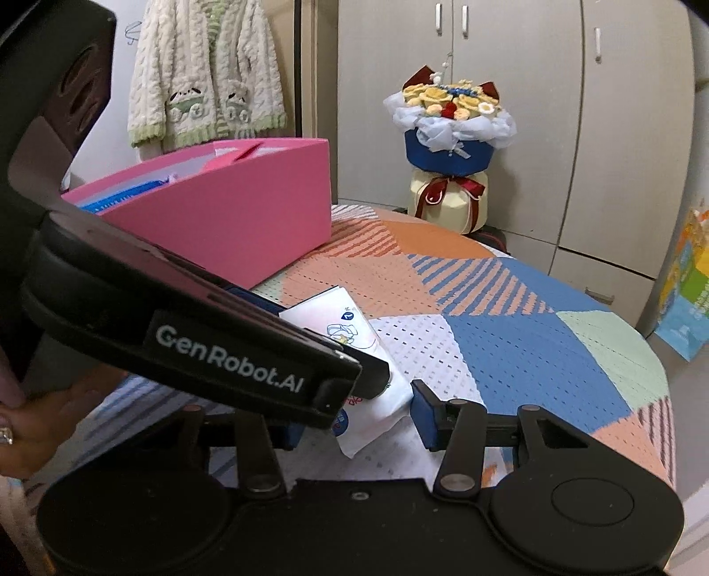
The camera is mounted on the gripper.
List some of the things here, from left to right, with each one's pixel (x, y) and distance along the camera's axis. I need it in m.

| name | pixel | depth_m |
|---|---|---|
| white knit cardigan | [177, 100] | 0.748 |
| pink box | [243, 212] | 0.239 |
| flower bouquet | [456, 129] | 0.545 |

